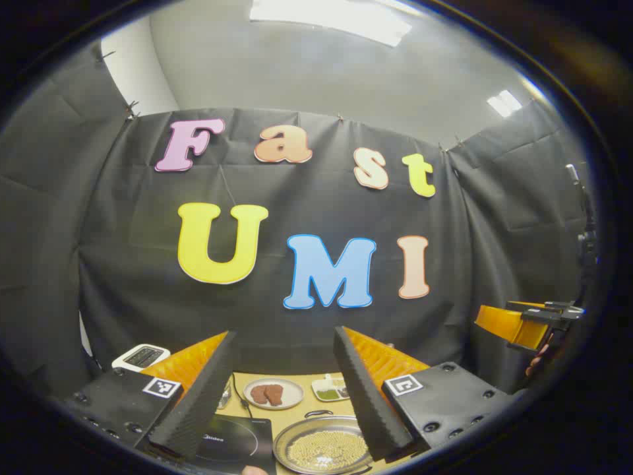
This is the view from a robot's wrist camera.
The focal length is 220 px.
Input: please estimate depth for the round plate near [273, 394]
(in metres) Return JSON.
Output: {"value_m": 0.545}
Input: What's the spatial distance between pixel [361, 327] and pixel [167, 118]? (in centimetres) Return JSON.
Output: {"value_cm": 148.4}
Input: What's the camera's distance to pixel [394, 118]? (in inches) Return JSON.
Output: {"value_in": 69.3}
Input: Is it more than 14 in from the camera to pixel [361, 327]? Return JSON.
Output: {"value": true}
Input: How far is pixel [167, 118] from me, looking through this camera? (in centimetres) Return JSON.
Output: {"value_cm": 71.4}
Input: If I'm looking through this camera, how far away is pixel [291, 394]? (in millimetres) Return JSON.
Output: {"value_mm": 571}
